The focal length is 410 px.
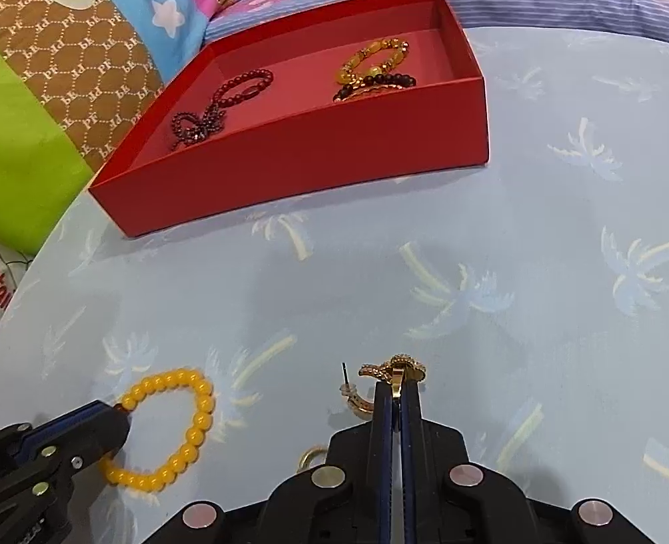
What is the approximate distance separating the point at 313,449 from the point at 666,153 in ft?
0.763

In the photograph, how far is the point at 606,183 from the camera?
168mm

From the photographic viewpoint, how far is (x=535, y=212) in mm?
171

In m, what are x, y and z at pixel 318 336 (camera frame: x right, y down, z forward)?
(-0.007, 0.026, 0.168)

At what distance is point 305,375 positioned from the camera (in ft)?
0.521

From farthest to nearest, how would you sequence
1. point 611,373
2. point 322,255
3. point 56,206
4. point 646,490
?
point 56,206, point 322,255, point 611,373, point 646,490

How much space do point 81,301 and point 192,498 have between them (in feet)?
0.562

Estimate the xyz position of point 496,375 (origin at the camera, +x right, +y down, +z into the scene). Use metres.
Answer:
(0.056, 0.036, 0.133)

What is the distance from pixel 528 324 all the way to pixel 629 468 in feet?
0.216

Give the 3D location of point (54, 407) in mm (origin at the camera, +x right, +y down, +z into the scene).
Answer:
(-171, 75, 196)

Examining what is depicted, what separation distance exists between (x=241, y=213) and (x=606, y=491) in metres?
0.222

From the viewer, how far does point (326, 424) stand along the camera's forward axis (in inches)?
5.64

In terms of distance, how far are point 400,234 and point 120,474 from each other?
172 millimetres

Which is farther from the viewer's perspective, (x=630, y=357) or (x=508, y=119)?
(x=508, y=119)

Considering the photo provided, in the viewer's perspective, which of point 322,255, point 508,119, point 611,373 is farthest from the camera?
point 508,119

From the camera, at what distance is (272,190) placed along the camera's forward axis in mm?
225

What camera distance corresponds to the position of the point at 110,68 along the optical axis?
1.221 ft

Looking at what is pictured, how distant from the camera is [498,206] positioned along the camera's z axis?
180 millimetres

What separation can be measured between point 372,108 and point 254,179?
3.01 inches

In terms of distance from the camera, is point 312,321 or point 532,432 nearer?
point 532,432

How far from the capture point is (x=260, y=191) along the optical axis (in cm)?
22.7

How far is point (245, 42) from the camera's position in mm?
375

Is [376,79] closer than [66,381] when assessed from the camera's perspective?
No
